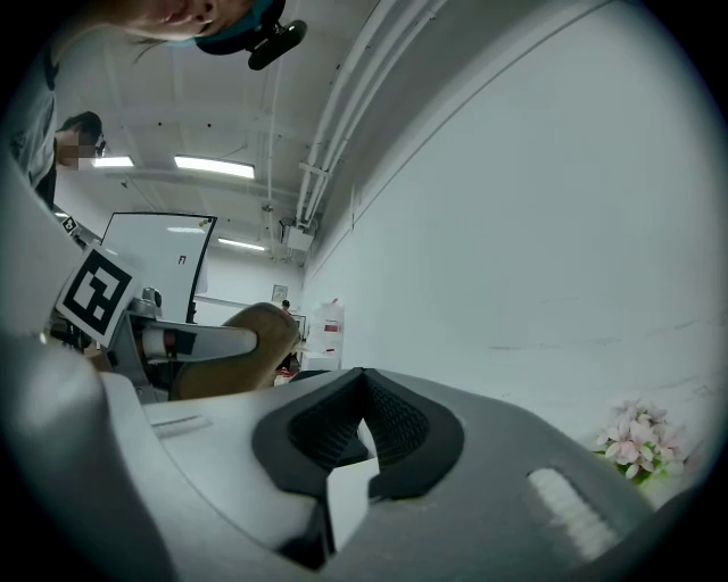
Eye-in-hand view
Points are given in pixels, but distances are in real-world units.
distance between point <346, 154> and point <307, 285> - 273.2 centimetres
point <402, 159>–point <372, 288> distance - 89.1 centimetres
camera range gap point <297, 257> over point <402, 159> - 360.8 centimetres
deeper of point <346, 154> and point <386, 302> - Point <346, 154>
point <372, 288> z distance from camera - 110.5 centimetres
point <484, 319>/point <307, 285> farther from lens - Point <307, 285>
dist point <484, 319> to point <297, 257> - 481.1 centimetres
